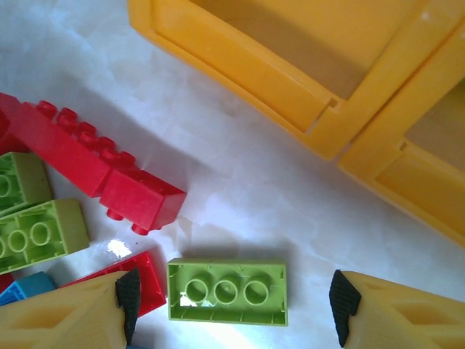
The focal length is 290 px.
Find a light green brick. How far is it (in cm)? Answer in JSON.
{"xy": [25, 188], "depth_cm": 16.2}
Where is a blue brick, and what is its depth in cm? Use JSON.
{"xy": [36, 283], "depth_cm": 17.0}
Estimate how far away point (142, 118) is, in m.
0.174
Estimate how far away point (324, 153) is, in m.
0.122
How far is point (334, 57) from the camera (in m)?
0.152
